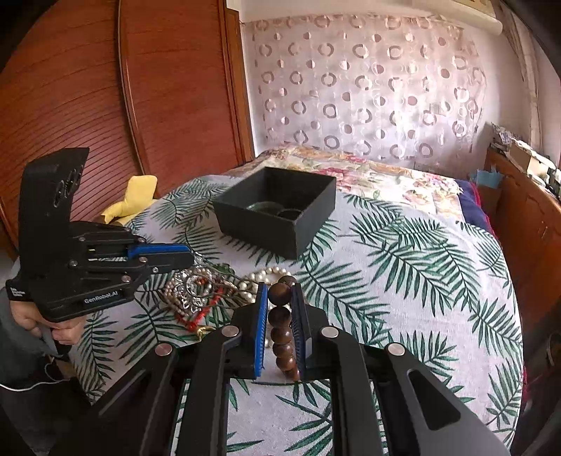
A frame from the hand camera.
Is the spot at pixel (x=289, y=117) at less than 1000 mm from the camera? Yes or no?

No.

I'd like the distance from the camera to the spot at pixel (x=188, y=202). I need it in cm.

41.3 cm.

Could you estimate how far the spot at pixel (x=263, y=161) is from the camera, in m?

1.247 m.

